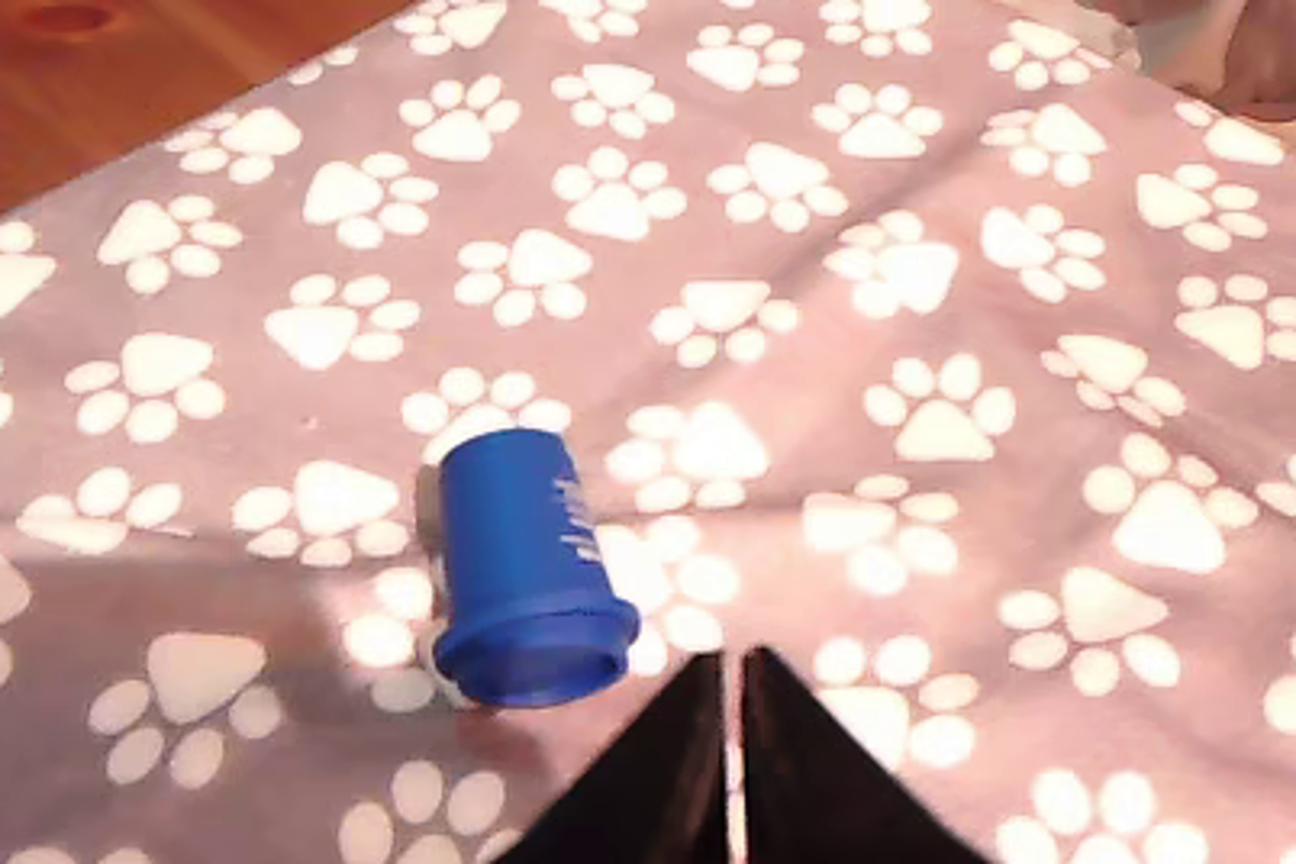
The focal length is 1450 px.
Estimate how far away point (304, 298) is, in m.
0.334
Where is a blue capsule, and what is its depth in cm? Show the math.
Position in the image: (523, 562)
Endpoints: (516, 431), (543, 707)
Span in the image = √((543 − 516)² + (707 − 431)²) = 277 px
True span ≈ 4.9 cm
Distance from the camera = focal length × true span / span in the image = 1450 × 4.9 / 277 = 25.6 cm
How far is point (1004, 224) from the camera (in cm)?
36.1
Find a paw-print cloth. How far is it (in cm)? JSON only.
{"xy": [1175, 423], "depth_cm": 32.0}
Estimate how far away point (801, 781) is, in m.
0.101
